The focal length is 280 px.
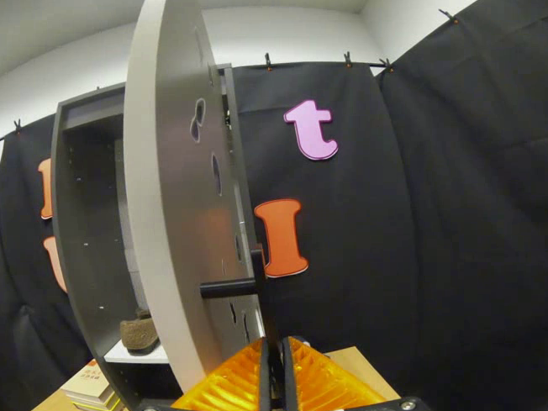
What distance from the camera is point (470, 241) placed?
0.74m

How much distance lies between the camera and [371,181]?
0.94 m

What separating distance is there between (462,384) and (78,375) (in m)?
1.38

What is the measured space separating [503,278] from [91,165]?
1.22 meters

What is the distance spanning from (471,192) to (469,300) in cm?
42.3

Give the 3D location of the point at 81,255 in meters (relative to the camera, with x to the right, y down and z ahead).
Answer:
(-0.391, 0.108, 0.449)

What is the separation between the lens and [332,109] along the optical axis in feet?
3.14

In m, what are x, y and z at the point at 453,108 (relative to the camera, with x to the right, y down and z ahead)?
(0.610, -0.394, 0.740)

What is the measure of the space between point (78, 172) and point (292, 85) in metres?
0.81

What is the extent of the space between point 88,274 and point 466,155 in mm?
1114

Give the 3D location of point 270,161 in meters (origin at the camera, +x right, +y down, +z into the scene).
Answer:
(-0.012, -0.171, 0.923)

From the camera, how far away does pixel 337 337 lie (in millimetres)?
867

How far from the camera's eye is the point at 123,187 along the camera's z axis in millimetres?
705

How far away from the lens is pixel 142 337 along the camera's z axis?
42.9 cm

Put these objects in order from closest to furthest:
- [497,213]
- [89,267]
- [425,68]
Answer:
[89,267] → [497,213] → [425,68]

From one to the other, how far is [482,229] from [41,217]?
1582 millimetres

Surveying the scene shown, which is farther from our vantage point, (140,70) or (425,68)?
(425,68)

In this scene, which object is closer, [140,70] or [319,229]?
[140,70]

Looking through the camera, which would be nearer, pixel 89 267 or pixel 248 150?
pixel 89 267

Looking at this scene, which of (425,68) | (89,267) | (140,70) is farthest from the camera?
(425,68)

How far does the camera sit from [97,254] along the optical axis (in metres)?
0.52

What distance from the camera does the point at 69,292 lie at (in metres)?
0.38

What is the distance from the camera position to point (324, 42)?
1.09m
